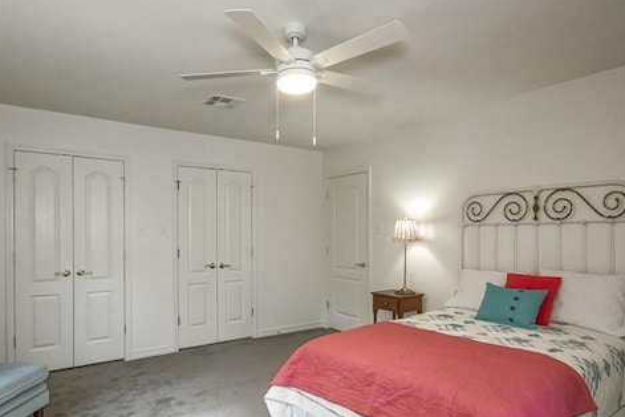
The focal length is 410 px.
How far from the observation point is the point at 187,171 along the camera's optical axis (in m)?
4.76

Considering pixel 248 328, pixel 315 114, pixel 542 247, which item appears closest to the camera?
pixel 542 247

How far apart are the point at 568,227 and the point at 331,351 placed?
220 centimetres

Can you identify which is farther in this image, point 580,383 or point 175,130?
point 175,130

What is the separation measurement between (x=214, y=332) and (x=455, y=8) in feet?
13.7

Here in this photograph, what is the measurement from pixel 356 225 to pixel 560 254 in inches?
94.3

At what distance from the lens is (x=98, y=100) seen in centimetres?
364

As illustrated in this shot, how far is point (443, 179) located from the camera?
13.9 ft

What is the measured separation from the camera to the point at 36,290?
12.6 feet

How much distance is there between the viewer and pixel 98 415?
2922 millimetres

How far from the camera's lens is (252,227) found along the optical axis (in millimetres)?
5191

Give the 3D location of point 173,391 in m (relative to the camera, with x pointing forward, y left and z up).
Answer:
(3.37, 1.20, -1.57)

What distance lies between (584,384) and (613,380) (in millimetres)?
488

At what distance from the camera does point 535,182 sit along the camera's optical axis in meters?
3.49

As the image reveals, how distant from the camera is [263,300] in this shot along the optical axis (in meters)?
5.20

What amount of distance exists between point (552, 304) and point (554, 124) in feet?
4.79

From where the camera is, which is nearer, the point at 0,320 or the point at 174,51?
the point at 174,51

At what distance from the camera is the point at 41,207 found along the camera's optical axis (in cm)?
393

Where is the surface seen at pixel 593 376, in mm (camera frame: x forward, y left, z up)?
(2193, -1548, -928)

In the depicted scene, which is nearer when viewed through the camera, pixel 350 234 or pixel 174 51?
pixel 174 51

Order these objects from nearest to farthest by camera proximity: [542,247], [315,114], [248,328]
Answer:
[542,247], [315,114], [248,328]

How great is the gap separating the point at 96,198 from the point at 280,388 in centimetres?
287

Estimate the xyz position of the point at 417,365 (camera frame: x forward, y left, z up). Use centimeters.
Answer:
(211, -56, -84)
